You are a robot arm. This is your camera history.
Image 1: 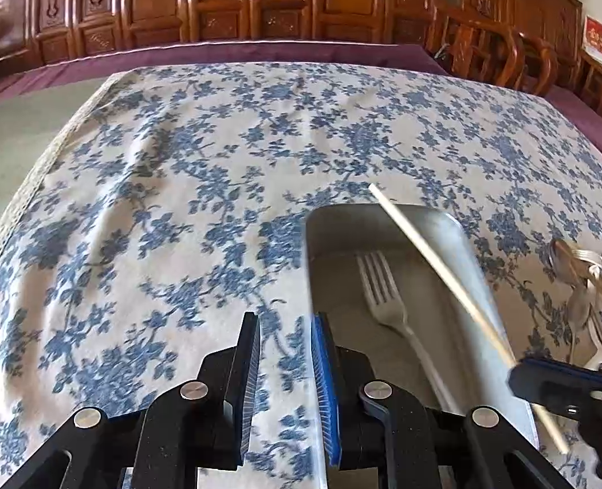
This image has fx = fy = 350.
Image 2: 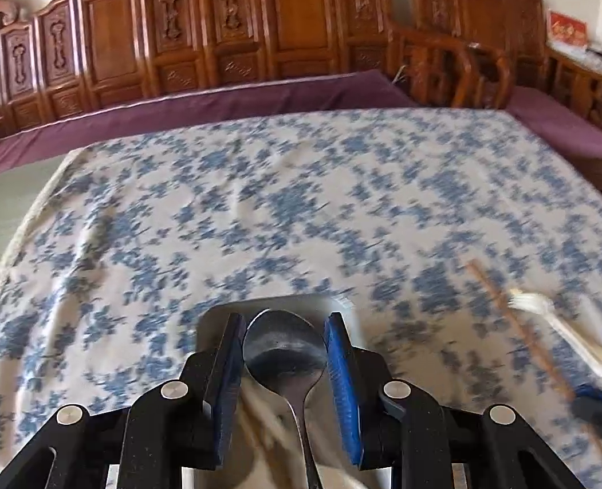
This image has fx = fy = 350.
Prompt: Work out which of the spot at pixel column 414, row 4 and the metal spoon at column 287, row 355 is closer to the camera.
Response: The metal spoon at column 287, row 355.

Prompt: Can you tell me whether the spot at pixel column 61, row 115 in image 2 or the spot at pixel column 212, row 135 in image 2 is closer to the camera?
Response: The spot at pixel column 212, row 135 in image 2.

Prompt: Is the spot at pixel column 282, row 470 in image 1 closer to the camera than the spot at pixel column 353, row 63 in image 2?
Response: Yep.

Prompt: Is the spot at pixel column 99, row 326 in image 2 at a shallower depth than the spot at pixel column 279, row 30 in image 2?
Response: Yep.

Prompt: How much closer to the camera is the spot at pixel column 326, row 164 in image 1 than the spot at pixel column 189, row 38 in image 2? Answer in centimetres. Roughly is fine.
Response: 69 centimeters.

